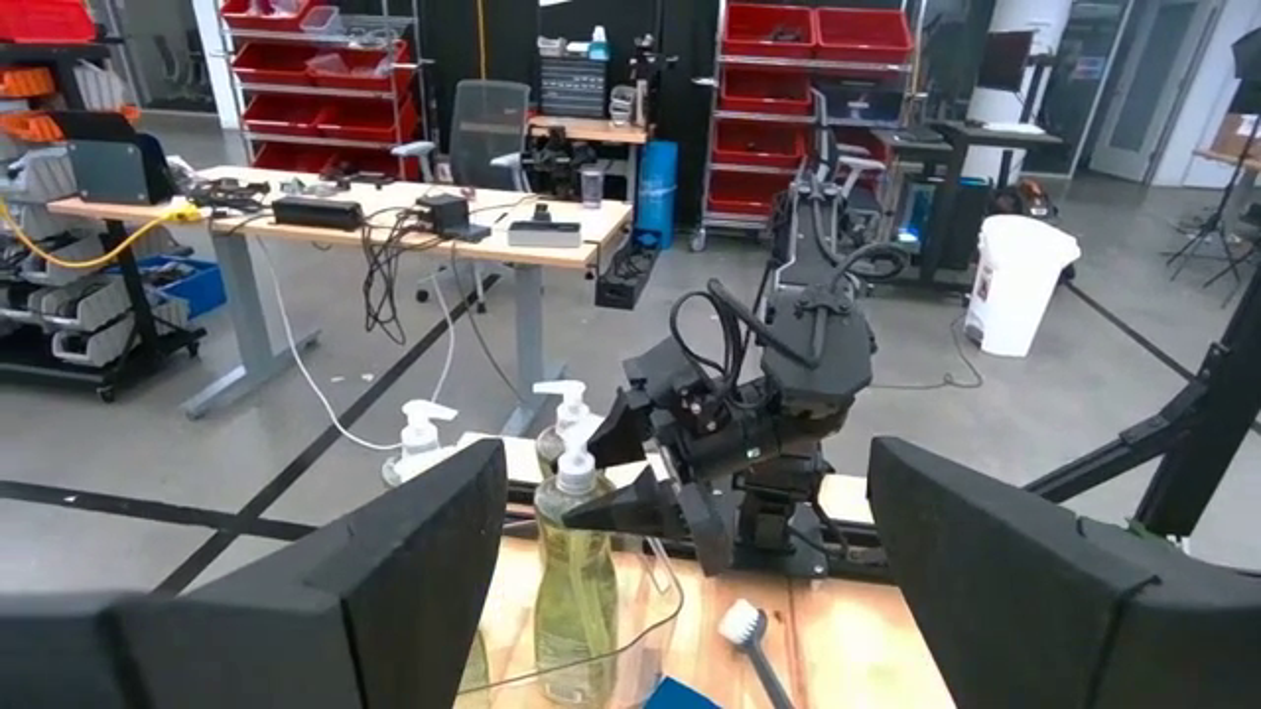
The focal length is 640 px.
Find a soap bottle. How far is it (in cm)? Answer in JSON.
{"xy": [576, 603], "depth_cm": 48.4}
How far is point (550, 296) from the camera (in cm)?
352.0
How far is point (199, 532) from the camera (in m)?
1.84
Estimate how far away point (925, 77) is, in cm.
379.4
